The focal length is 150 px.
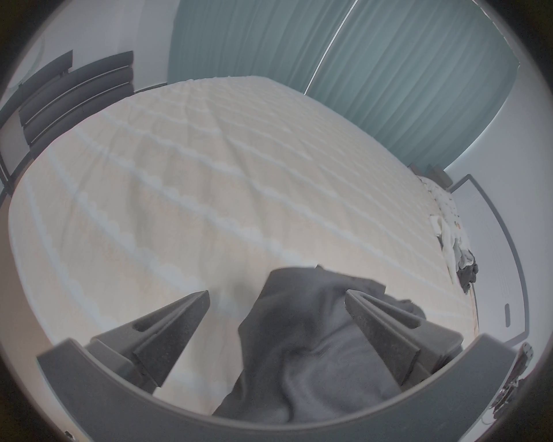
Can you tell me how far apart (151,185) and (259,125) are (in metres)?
0.272

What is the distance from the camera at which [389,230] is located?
297 millimetres

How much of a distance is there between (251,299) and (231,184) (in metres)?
0.143

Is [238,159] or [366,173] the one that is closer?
[238,159]

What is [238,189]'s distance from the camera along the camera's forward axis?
0.639ft

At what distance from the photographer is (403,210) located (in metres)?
0.405

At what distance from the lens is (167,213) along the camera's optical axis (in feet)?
0.467

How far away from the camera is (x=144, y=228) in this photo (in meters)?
0.124

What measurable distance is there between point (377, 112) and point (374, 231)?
1427 millimetres

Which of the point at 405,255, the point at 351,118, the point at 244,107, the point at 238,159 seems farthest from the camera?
the point at 351,118

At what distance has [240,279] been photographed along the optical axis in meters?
0.139

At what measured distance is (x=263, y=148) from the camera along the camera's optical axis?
0.879 feet

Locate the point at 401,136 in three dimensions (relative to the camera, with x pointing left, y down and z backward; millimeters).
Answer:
(-1220, -820, -1055)

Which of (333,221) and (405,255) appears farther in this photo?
(405,255)

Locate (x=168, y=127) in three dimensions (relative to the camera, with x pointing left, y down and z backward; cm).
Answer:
(19.8, -17.5, -21.1)

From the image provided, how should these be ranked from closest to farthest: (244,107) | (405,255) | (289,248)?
1. (289,248)
2. (405,255)
3. (244,107)

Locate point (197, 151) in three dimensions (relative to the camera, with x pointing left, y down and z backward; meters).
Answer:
(0.122, -0.108, -0.203)

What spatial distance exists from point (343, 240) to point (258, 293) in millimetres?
152

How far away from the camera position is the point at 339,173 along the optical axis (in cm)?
33.1

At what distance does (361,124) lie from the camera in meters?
1.133

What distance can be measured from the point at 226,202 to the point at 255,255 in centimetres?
7.4

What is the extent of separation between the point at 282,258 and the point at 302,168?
0.188 m
